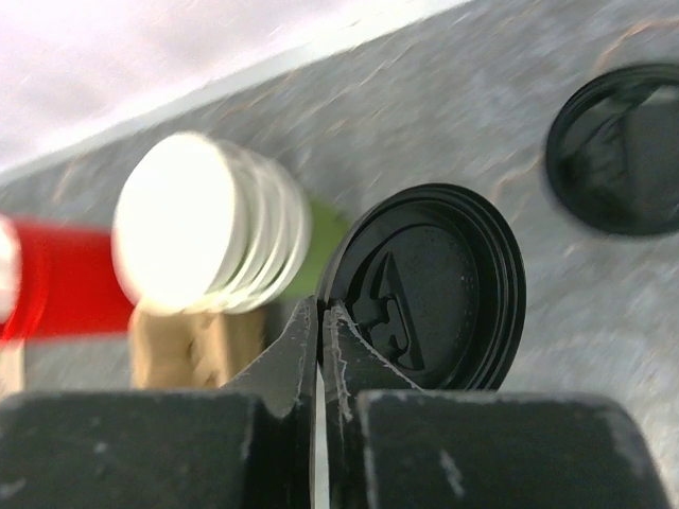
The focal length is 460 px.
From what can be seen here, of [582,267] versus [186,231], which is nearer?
[186,231]

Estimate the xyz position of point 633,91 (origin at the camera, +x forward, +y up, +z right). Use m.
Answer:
(0.242, 0.085, 0.153)

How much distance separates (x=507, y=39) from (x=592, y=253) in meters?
0.156

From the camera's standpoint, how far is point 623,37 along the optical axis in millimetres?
281

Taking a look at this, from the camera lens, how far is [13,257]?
0.330 meters

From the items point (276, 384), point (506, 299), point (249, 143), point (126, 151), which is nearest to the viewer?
point (276, 384)

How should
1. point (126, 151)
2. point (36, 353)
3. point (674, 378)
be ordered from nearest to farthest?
point (674, 378) < point (126, 151) < point (36, 353)

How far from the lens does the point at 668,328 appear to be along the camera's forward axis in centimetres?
25.8

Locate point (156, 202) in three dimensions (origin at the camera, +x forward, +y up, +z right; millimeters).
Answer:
(233, 27, -94)

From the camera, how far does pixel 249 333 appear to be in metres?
0.351

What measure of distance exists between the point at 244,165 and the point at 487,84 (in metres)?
0.189

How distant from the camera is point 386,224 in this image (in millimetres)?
154

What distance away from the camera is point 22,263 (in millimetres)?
334

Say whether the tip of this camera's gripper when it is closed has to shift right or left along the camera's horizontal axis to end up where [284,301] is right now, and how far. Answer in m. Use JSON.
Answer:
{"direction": "left", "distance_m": 0.040}

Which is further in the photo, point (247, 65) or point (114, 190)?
point (114, 190)

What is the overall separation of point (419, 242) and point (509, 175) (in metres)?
0.176

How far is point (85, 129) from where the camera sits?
22.25 inches

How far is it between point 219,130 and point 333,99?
0.132 metres

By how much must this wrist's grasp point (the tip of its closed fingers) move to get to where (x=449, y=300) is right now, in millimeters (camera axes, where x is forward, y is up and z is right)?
(23, 0, 47)

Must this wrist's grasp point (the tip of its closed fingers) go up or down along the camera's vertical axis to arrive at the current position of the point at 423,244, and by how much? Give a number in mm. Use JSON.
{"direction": "up", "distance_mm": 21}

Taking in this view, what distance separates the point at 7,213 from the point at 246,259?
624mm

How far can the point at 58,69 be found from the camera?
17.36 inches

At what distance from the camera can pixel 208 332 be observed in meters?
0.381

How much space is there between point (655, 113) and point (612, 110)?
0.019m

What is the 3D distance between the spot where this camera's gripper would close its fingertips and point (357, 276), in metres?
0.016

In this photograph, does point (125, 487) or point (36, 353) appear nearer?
point (125, 487)

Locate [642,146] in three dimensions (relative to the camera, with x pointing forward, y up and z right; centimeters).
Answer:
(24.2, 5.6, 15.8)
